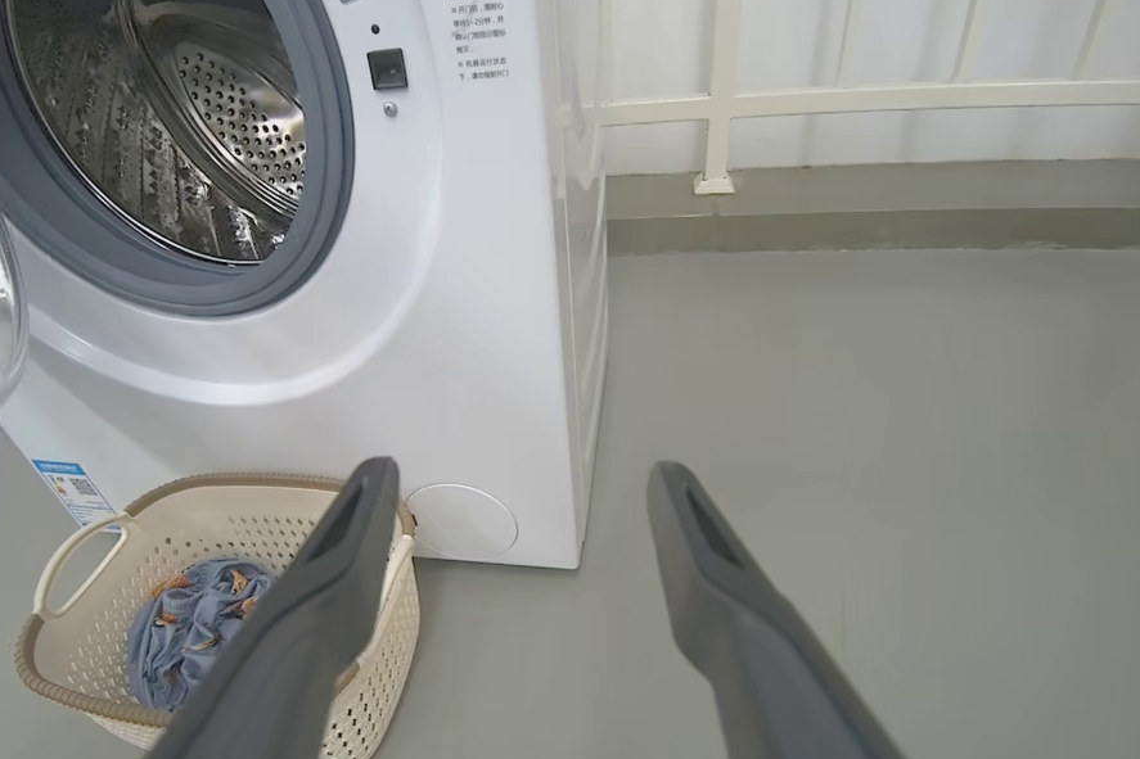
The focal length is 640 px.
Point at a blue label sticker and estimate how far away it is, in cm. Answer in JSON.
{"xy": [67, 479], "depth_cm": 65.1}
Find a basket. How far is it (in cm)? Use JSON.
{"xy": [215, 514], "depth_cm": 59.2}
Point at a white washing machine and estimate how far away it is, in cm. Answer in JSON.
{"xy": [255, 283], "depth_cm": 47.7}
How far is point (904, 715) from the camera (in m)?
0.45
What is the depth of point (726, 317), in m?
0.95
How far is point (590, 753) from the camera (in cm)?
46.3
